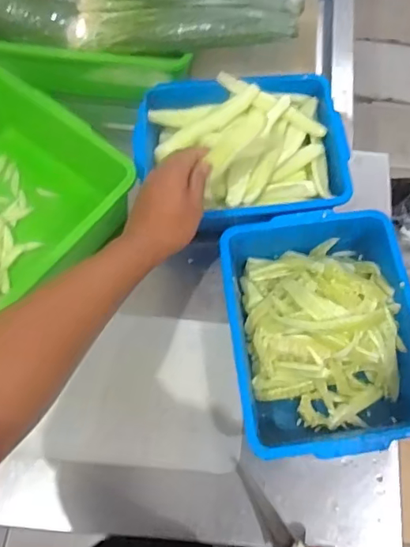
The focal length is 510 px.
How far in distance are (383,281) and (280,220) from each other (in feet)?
0.544

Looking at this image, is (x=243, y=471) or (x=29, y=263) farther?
(x=29, y=263)

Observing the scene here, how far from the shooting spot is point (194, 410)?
70.6cm

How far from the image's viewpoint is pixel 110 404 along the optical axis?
70.7 cm

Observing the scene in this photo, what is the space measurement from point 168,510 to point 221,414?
13.0 centimetres

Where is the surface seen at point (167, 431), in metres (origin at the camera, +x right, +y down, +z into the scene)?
(-0.048, 0.209, 0.699)

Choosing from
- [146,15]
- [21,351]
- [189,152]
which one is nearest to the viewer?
[21,351]

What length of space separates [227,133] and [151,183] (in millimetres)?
226

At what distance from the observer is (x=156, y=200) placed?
0.576m

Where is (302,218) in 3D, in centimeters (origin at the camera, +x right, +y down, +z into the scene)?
(13.6, -7.7, 70.4)

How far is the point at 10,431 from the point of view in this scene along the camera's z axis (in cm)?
42.3

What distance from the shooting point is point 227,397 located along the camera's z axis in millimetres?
706

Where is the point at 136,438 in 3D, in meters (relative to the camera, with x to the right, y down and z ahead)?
(-0.088, 0.216, 0.696)

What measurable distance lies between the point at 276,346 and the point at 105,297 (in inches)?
10.79

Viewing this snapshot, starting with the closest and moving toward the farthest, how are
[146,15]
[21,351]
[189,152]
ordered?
[21,351] → [189,152] → [146,15]

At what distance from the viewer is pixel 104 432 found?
69.6 cm

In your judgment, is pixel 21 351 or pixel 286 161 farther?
pixel 286 161

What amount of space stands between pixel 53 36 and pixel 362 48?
143.4 centimetres

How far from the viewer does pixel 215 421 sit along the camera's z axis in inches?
27.46

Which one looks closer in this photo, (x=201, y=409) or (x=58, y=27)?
(x=201, y=409)

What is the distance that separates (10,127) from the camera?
86.5 centimetres

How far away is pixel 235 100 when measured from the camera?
30.19 inches

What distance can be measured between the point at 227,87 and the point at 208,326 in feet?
1.195
